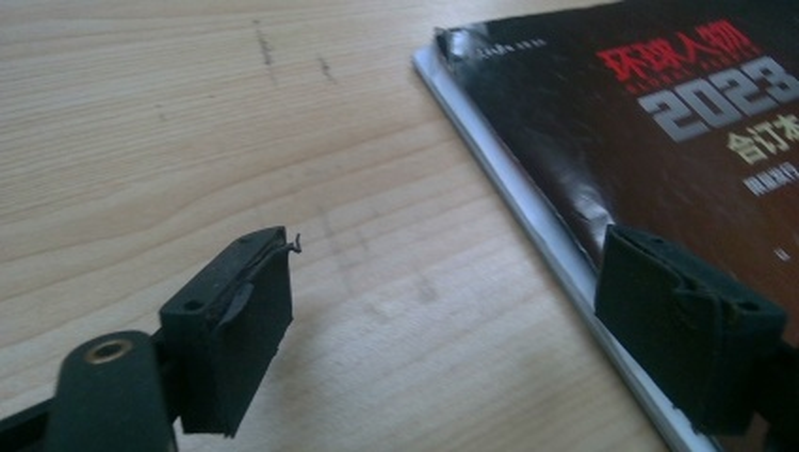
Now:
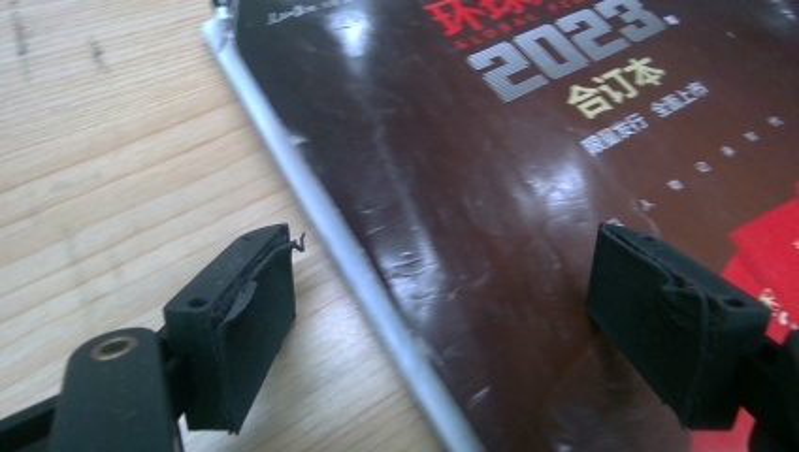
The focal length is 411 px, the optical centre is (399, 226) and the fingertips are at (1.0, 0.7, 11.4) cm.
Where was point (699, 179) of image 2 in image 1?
out of view
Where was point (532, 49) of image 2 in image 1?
[691, 99]
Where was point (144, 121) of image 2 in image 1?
[369, 126]
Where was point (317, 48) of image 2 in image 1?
[519, 80]
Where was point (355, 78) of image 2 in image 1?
[553, 108]
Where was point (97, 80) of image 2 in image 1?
[328, 89]
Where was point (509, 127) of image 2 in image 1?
[681, 162]
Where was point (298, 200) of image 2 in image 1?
[511, 204]
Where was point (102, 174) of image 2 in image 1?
[342, 165]
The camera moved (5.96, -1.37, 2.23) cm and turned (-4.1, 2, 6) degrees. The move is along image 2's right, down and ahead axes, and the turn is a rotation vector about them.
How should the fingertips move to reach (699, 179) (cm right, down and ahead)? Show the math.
Match in image 1: out of view, so can't triangulate
Depth by eye: about 12.2 cm
Right of the camera = (x - centre x) * depth / focal length = (699 - 399) * 12.2 / 411 = 8.9 cm
Down from the camera = (y - centre y) * depth / focal length = (179 - 226) * 12.2 / 411 = -1.4 cm
Offset = (right, down, depth) - fingertips = (8.9, -1.4, 12.2) - (1.0, 0.7, 11.4) = (7.9, -2.1, 0.8) cm
Is that point where the fingertips would close? no
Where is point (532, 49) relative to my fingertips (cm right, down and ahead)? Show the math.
Match in image 1: (691, 99)
Lens distortion: small
Without the rotation = (691, 99) rotated by (4.1, -2, -6) degrees = (661, 40)
Disparity in x = 661 - 532 = 129 px
Pixels from centre = 661 - 399 = 262 px
Depth = (focal length * move right - pixels from centre * move ahead) / disparity = (411 * 5.96 - 262 * 2.23) / 129 = (2449.56 - 584.26) / 129 = 1865.3 / 129 = 14.5 cm
Right of the camera = (x - centre x) * depth / focal length = (532 - 399) * 14.5 / 411 = 4.7 cm
Down from the camera = (y - centre y) * depth / focal length = (49 - 226) * 14.5 / 411 = -6.2 cm
Offset = (right, down, depth) - fingertips = (4.7, -6.2, 14.5) - (1.0, 0.7, 11.4) = (3.7, -6.9, 3.1) cm
Is that point where the fingertips would close? no
